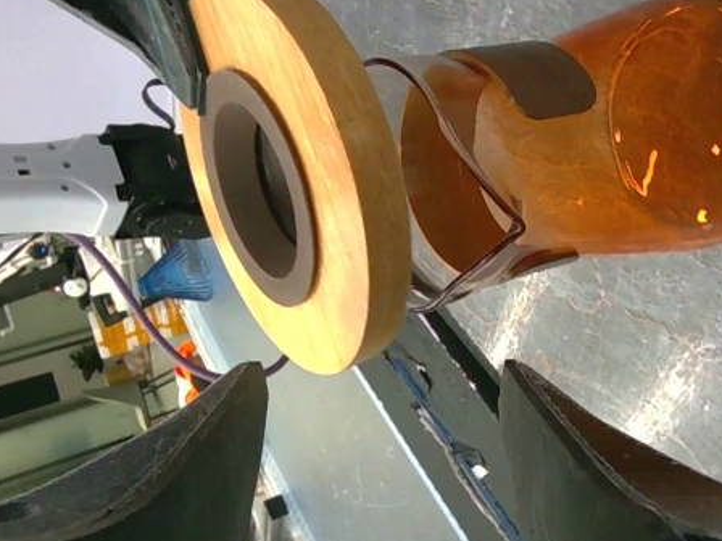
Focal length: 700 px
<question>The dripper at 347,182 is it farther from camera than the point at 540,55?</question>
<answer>No.</answer>
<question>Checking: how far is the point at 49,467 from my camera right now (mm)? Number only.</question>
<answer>5931</answer>
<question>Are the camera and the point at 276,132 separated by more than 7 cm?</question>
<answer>Yes.</answer>
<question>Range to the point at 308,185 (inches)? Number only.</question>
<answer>6.0</answer>
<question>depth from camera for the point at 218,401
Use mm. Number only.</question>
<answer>119</answer>
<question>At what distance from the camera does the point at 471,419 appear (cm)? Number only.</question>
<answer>43.8</answer>
